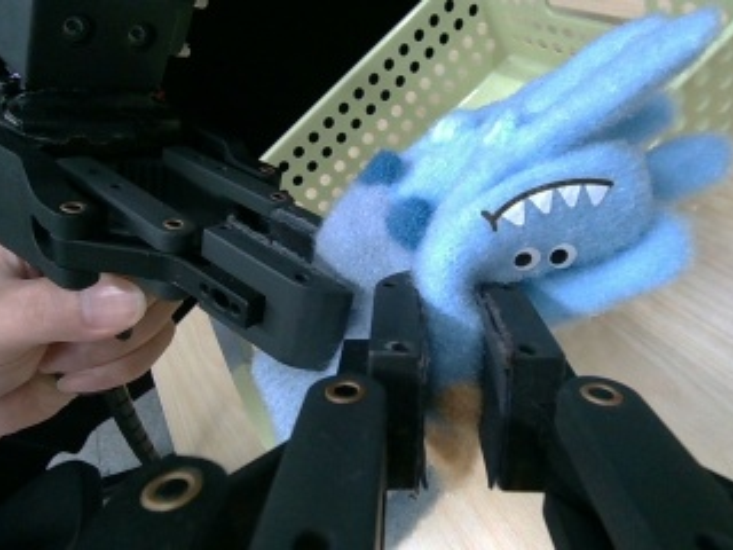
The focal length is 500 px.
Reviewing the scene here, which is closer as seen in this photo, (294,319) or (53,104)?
(294,319)

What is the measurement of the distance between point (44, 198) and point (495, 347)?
11.5cm

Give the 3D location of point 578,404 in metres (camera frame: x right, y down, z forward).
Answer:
(0.025, 0.015, 0.058)

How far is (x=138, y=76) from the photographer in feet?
0.595

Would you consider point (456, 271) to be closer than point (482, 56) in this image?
Yes

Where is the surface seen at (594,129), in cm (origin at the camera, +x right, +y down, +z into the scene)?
(3.8, -2.4, 8.1)

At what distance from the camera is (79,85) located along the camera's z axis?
168 millimetres

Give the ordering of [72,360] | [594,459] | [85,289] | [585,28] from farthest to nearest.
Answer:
[585,28], [72,360], [85,289], [594,459]

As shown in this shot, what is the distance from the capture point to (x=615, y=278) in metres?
0.082

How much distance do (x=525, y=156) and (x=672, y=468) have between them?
0.053 m

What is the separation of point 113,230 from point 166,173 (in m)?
0.046

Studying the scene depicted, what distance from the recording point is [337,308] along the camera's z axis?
11.6 cm

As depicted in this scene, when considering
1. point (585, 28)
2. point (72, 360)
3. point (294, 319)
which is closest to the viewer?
point (294, 319)

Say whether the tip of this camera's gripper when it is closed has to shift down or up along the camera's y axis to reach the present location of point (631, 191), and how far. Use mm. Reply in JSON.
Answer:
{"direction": "up", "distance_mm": 20}

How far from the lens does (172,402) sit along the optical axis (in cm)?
41.5

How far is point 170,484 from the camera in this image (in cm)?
5.3

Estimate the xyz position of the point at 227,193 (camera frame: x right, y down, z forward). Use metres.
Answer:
(-0.044, -0.026, 0.162)

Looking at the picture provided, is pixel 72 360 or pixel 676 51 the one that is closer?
pixel 676 51

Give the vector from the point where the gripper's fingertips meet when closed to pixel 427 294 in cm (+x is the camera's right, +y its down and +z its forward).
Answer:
(-0.4, -0.3, -2.5)

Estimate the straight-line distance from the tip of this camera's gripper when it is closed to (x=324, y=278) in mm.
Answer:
25

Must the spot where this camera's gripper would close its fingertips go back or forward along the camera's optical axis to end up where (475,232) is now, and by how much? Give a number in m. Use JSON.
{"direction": "back", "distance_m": 0.029}

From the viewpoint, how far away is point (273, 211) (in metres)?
0.152

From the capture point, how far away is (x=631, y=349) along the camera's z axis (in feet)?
0.776

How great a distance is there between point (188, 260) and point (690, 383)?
0.708 feet

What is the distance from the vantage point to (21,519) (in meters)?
0.359

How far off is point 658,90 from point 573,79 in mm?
14

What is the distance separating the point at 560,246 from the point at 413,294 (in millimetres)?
26
